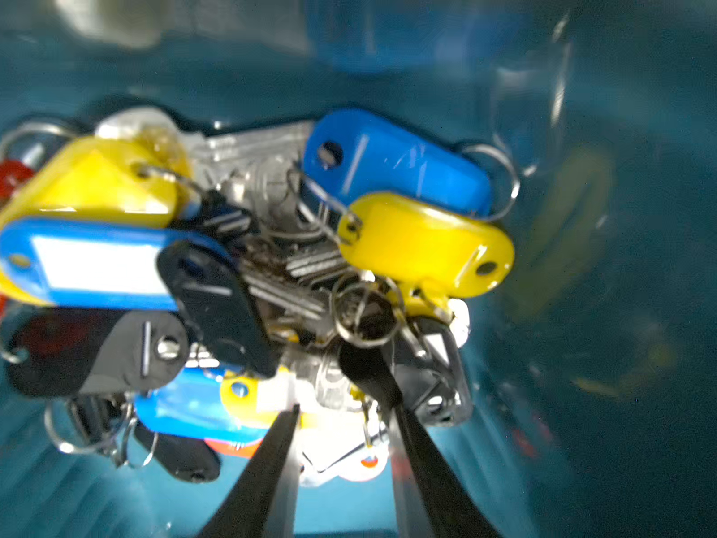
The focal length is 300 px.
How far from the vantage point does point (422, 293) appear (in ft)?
0.262

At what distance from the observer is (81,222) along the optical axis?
0.192 ft

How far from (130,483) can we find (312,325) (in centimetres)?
12.6

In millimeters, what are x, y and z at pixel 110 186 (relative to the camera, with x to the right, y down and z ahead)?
(-51, -16, 58)

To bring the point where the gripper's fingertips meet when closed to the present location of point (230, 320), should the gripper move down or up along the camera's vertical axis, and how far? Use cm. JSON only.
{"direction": "up", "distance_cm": 3.7}

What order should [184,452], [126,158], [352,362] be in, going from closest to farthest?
1. [126,158]
2. [352,362]
3. [184,452]

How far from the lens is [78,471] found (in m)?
0.114

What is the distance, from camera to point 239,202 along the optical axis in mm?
72

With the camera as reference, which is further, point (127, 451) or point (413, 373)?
point (127, 451)

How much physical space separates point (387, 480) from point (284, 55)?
0.159 metres

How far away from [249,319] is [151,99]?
0.052 meters

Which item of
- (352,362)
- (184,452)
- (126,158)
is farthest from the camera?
(184,452)

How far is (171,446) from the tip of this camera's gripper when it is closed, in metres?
0.067

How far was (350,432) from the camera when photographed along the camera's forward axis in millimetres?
96

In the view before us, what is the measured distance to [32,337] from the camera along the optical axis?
7.7 centimetres

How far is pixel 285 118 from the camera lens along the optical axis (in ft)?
0.227

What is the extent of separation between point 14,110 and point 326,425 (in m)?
0.109

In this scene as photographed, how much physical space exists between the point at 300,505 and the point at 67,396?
11.5 centimetres

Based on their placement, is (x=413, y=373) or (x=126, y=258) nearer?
(x=126, y=258)

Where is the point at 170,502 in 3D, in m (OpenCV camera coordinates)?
(-0.089, 0.104, 0.139)

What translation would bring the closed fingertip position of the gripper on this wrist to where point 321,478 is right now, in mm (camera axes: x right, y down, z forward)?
(-7, 22, 12)

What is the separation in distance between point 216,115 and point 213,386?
0.071 m

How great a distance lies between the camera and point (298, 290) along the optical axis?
77 mm

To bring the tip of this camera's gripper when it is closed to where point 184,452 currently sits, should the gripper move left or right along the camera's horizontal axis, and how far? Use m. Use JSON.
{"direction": "left", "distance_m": 0.061}

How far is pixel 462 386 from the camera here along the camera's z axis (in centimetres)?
9.0

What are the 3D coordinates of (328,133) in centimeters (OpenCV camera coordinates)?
(-0.7, -2.8, 6.5)

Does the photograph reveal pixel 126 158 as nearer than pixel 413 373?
Yes
